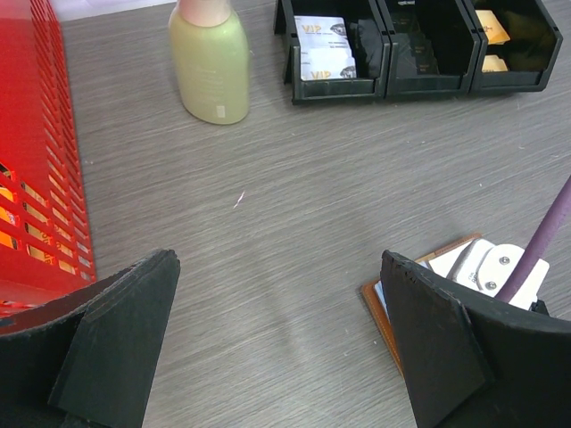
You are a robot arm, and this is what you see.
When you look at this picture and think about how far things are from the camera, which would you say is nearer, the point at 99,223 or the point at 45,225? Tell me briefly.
The point at 45,225 is closer to the camera.
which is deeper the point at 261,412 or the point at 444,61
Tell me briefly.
The point at 444,61 is the farther one.
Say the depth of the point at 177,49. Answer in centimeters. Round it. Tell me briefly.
Approximately 34cm.
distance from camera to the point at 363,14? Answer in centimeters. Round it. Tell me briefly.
45cm.
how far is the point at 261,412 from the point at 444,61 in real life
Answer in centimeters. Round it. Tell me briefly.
Roughly 49cm.
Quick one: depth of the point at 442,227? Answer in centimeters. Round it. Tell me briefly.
Around 42cm.
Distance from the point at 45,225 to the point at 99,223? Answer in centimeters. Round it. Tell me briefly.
Estimated: 14cm.
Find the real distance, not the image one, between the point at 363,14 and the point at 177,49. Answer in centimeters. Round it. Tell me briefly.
approx 25cm
